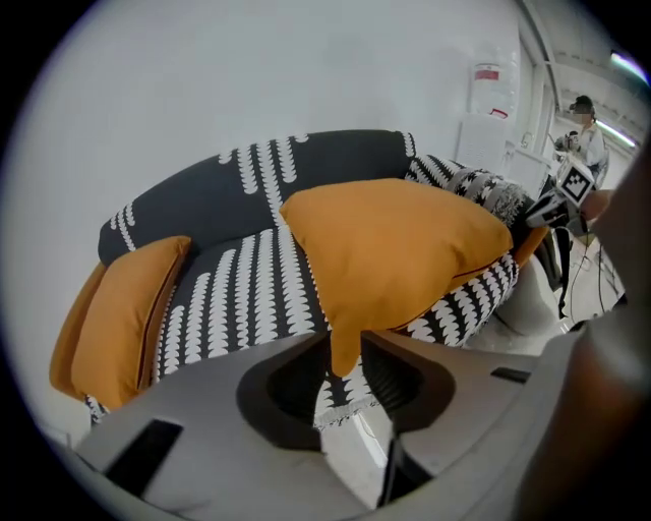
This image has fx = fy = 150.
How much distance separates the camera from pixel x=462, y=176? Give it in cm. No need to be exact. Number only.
38
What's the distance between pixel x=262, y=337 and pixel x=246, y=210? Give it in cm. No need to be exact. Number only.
40
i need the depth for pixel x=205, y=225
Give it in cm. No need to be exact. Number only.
42
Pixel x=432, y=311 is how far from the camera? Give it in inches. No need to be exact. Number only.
10
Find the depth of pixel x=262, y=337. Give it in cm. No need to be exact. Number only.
25
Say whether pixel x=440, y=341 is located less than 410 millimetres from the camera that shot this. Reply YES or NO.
YES
